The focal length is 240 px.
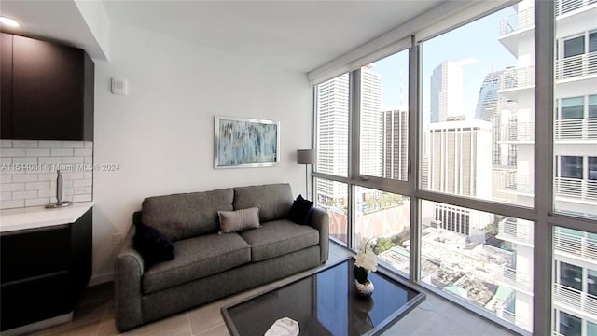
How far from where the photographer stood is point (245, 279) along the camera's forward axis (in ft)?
7.63

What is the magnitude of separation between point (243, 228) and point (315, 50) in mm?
2422

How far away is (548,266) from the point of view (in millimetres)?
1653

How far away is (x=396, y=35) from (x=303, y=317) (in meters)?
2.72

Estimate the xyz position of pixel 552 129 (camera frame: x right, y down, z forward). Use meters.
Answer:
(1.74, -0.26, 1.61)

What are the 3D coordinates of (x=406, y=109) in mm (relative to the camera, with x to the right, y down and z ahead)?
(1176, -636, 2574)

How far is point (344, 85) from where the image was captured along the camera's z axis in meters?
3.46

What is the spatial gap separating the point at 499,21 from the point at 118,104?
360cm

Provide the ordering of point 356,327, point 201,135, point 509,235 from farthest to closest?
point 201,135 > point 509,235 > point 356,327

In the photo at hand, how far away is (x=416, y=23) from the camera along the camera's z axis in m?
2.27

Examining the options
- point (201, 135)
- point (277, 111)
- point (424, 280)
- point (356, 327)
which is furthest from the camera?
point (277, 111)

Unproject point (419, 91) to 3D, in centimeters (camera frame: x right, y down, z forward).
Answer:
(124, -79, 243)

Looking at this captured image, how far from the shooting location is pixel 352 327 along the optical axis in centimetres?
141

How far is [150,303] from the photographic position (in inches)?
73.9

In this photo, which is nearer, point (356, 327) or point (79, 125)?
point (356, 327)

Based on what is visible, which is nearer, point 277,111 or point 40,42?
point 40,42

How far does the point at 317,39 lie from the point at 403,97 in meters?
1.21

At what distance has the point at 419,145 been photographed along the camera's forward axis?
245 cm

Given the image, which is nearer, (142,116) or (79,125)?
(79,125)

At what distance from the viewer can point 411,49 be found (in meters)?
2.44

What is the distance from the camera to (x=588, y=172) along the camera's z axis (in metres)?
1.52

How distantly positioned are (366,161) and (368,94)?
2.86ft

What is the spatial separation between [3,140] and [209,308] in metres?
2.30
